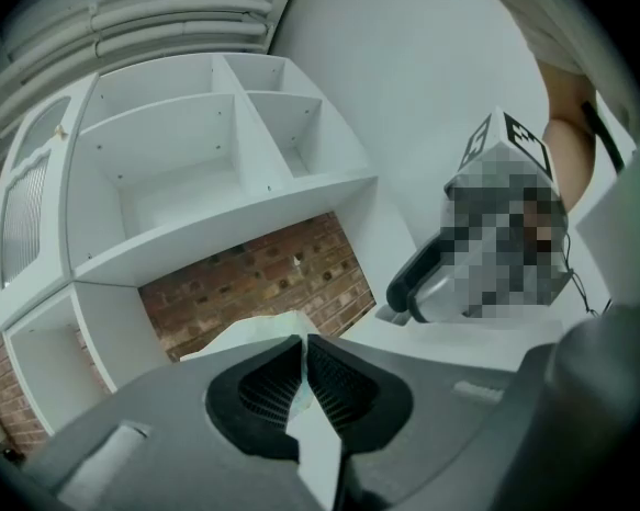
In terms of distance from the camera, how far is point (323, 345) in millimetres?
90

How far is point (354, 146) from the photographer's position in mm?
453

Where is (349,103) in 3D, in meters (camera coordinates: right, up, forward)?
(0.125, 0.590, 0.509)

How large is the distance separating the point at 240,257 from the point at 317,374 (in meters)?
0.494

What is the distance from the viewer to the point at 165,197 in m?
0.363

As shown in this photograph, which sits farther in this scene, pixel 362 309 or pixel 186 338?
pixel 362 309

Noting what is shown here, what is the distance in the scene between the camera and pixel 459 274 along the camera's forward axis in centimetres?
7.8

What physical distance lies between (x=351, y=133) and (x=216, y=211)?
45.8 cm

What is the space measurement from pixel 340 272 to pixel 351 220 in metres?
0.221

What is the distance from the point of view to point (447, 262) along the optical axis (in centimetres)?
8.5

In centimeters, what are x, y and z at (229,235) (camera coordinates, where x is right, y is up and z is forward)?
(-20.4, 4.6, 34.3)

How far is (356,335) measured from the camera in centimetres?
55.9

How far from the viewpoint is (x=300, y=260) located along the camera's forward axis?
24.10 inches

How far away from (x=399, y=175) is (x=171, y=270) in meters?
0.731

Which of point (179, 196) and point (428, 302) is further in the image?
point (179, 196)

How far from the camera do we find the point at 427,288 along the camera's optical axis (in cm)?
8.6

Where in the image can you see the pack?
(246,335)

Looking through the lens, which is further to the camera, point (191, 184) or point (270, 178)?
point (191, 184)
